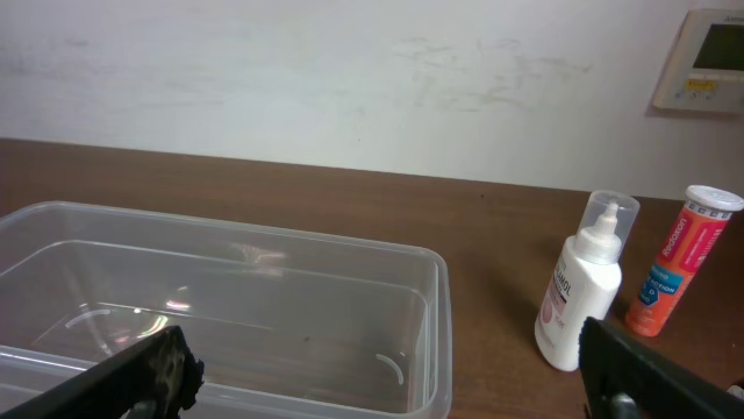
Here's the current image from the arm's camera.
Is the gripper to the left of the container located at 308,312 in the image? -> no
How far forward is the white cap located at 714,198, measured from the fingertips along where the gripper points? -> 185 millimetres
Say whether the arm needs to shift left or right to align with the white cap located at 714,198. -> right
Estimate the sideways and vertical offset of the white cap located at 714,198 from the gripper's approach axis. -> 255 millimetres right and 37 millimetres down
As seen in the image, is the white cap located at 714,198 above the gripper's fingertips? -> yes
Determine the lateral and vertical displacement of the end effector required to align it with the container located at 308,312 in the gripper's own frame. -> 50 millimetres left and 132 millimetres down
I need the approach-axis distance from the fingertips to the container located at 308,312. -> 170 millimetres
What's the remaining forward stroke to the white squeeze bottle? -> 146 millimetres
